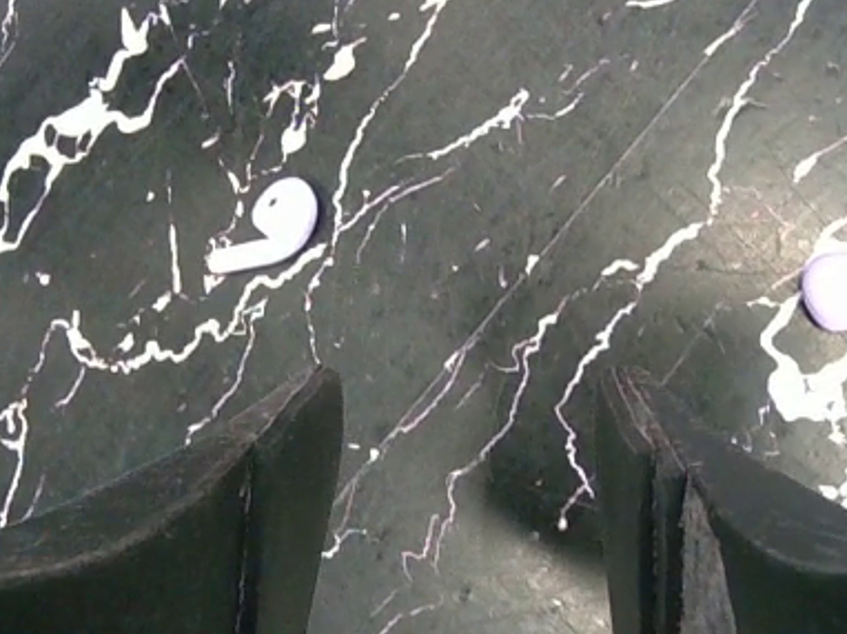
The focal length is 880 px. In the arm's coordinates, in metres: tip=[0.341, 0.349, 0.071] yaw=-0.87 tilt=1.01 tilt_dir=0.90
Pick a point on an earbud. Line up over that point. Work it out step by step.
Earbud: pixel (845, 280)
Spot straight below the gripper: (539, 378)
Gap right in the image ≈ 0.066 m
Gap up in the image ≈ 0.019 m
Image right, in the arm's axes = (cos(yaw), sin(yaw)) = (cos(-0.87), sin(-0.87)) = (0.645, -0.764)
Image up, in the arm's axes = (-sin(yaw), cos(yaw)) = (0.764, 0.645)
Move = gap right × image right + gap up × image up = 0.066 × (0.645, -0.764) + 0.019 × (0.764, 0.645) = (0.057, -0.038) m
New position = tip + move = (0.341, 0.349) + (0.057, -0.038) = (0.398, 0.311) m
Length of the move = √(0.057² + (-0.038)²) = 0.069 m
Already lined up (within 0.02 m)? 0.069 ≥ 0.02, so no
